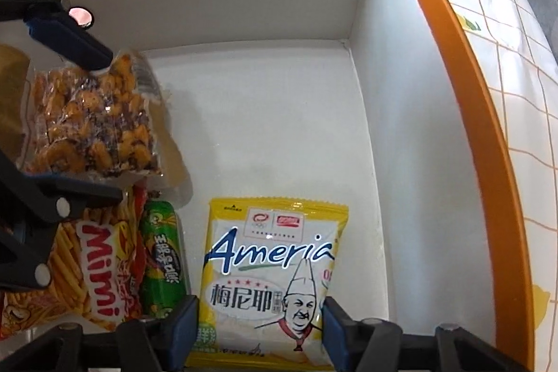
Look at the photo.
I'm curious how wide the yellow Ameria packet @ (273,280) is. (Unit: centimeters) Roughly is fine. I'd estimate 5 cm.
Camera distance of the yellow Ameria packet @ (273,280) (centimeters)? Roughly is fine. About 14 cm from the camera.
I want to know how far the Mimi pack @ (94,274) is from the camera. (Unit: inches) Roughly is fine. Close to 6 in.
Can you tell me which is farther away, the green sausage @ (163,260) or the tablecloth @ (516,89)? Farther: the tablecloth
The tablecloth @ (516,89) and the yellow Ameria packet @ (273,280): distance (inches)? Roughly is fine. Approximately 10 in.
